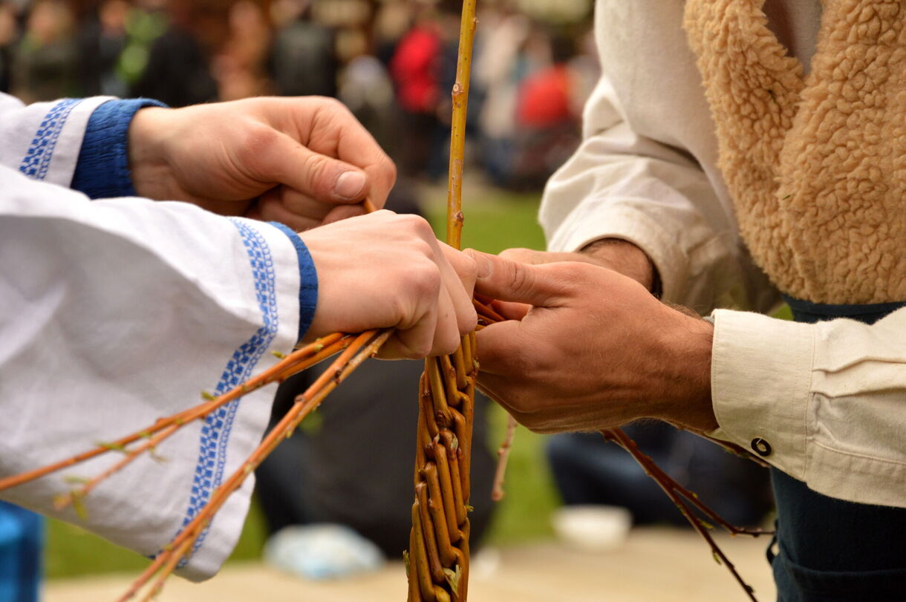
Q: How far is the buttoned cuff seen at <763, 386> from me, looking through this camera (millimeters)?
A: 1188 millimeters.
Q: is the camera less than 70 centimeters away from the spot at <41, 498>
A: no
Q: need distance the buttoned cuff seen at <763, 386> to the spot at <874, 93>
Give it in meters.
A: My estimate is 0.238 meters.
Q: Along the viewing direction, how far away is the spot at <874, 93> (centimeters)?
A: The spot at <874, 93> sits about 118.7 centimeters away.
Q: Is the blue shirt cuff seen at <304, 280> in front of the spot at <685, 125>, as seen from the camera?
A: yes
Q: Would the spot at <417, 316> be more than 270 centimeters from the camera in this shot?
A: no
